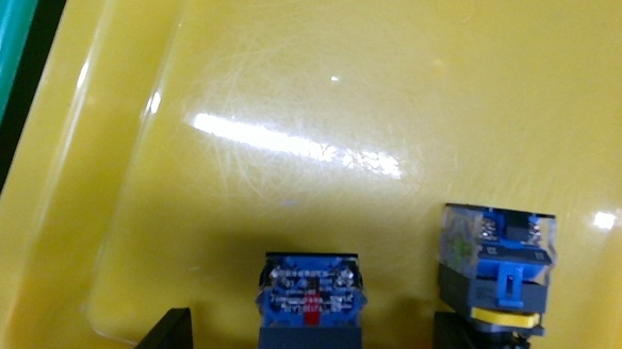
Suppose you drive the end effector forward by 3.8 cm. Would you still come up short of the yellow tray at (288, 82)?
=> Nope
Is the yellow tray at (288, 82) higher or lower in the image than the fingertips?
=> Higher
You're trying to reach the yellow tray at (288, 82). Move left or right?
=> Left
